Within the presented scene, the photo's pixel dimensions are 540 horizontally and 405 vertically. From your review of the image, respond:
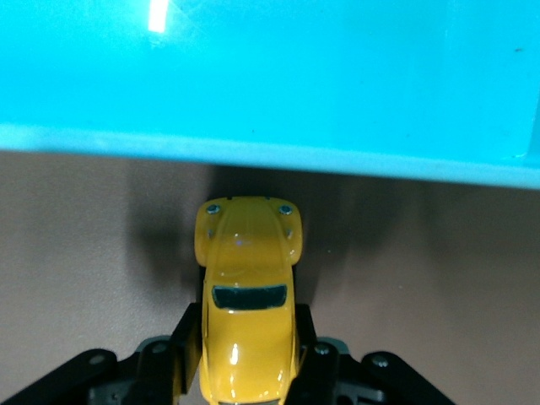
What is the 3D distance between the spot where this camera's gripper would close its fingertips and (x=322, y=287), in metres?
0.042

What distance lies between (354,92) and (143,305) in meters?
0.150

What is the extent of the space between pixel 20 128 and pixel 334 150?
14.5 centimetres

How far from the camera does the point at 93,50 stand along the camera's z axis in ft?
0.471

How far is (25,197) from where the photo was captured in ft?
0.482

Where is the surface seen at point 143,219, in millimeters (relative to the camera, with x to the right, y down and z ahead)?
(-62, 8, 156)

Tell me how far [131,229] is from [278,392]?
0.098m

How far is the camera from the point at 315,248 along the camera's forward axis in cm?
17.1

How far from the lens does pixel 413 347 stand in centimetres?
18.7

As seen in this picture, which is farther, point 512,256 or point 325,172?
point 512,256

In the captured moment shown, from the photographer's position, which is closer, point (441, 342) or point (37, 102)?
point (37, 102)

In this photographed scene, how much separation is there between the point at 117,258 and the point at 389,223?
0.457ft

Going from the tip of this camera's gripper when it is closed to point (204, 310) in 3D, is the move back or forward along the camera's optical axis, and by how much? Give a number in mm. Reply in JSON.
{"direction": "back", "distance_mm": 32}

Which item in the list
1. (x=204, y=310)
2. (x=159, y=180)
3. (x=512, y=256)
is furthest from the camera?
(x=512, y=256)

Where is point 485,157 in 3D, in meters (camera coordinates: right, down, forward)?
(0.118, -0.026, 0.179)

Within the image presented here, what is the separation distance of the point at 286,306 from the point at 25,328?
127 mm

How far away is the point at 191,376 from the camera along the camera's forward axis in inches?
5.24

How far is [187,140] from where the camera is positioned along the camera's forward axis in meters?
0.154

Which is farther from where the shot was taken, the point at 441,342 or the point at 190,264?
the point at 441,342

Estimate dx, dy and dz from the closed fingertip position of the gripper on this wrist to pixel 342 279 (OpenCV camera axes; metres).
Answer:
(0.049, -0.019, 0.011)

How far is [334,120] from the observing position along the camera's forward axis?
0.163m

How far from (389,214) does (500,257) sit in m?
0.075

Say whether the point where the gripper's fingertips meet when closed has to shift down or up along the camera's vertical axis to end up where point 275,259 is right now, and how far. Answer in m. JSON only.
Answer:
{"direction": "up", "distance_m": 0.037}

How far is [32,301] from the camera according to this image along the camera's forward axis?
15.4cm

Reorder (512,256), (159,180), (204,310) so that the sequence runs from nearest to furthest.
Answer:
(204,310)
(159,180)
(512,256)

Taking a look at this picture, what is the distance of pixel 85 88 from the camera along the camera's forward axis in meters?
0.145

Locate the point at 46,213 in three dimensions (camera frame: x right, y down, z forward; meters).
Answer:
(-0.104, 0.005, 0.149)
